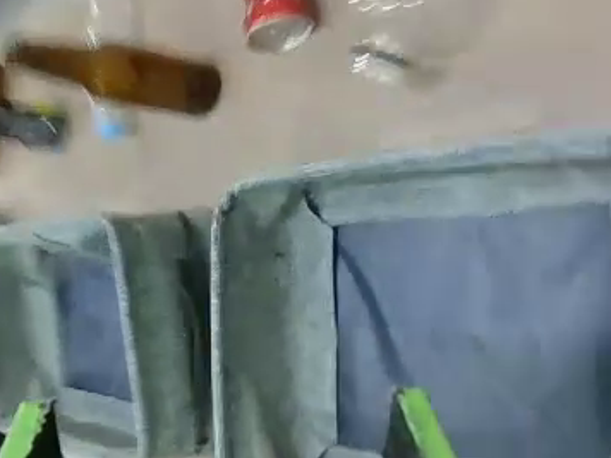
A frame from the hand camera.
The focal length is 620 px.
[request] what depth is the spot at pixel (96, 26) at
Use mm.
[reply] 674
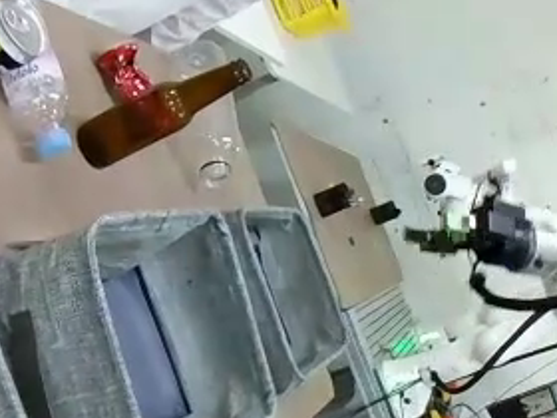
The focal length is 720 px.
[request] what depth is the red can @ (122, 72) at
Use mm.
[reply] 842
